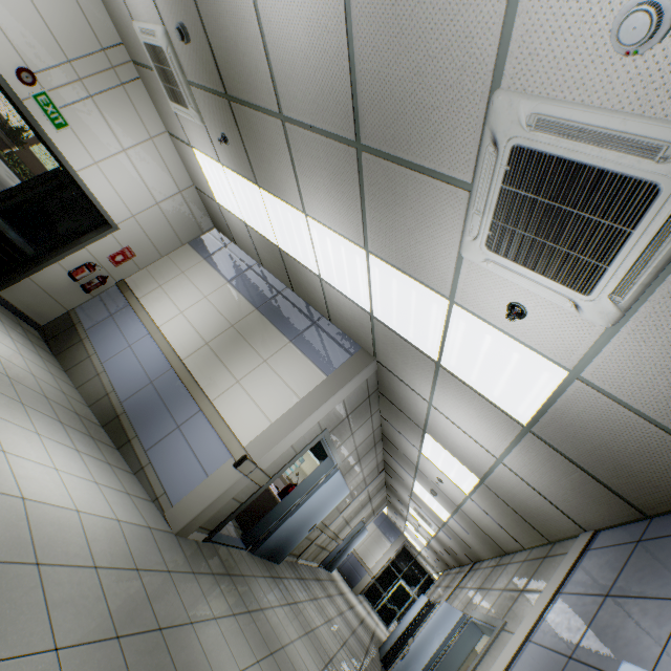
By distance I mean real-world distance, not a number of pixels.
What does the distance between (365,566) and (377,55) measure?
59.9 feet

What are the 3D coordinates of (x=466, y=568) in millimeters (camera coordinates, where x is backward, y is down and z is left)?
(-8641, 6008, -3362)

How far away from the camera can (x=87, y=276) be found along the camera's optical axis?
6.35m

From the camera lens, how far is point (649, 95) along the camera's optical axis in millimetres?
1230

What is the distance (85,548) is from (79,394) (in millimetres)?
3495

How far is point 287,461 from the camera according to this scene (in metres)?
4.88

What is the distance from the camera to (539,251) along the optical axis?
187 centimetres

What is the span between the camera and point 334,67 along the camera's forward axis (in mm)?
2244

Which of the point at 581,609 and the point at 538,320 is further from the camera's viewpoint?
the point at 581,609

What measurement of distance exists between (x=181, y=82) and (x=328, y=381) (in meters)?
4.19

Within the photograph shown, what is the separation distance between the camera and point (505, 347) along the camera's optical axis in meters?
2.64

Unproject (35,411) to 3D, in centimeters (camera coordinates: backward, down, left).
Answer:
(-350, 79, 313)

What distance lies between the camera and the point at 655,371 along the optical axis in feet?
6.04

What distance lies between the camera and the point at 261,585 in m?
5.21

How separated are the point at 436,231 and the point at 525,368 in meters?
1.27

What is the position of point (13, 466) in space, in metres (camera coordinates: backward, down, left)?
(-2.48, 0.97, 2.39)

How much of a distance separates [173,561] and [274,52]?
4.73 m

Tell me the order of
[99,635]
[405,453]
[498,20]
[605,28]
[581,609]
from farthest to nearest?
[405,453]
[581,609]
[99,635]
[498,20]
[605,28]

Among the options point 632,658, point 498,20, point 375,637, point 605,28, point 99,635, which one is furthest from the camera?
point 375,637

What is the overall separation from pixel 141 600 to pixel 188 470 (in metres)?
1.78

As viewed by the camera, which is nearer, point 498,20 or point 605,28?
point 605,28

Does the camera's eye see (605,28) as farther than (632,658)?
No

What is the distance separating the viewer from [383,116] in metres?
2.19
